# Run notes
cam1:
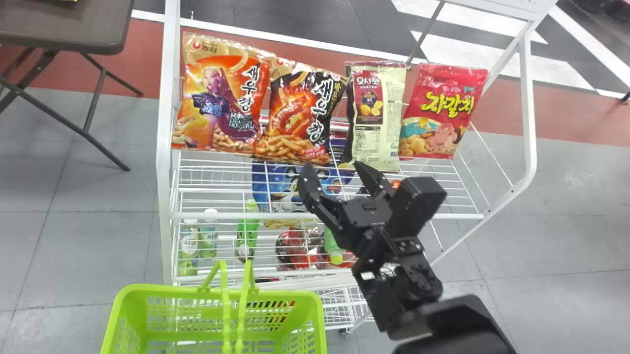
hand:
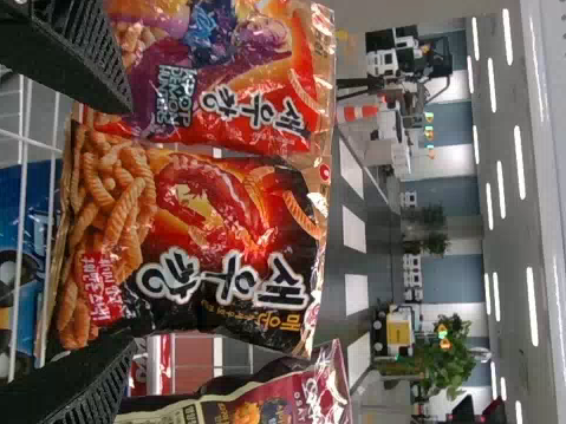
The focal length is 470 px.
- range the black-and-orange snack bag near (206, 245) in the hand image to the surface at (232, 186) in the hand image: 0.048 m.
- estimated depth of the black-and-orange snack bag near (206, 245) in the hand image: 0.340 m.
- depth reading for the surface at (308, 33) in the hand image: 0.429 m.
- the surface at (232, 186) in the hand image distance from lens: 0.351 m.
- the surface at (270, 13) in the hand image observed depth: 0.415 m.
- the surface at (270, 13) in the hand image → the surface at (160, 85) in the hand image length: 0.118 m.
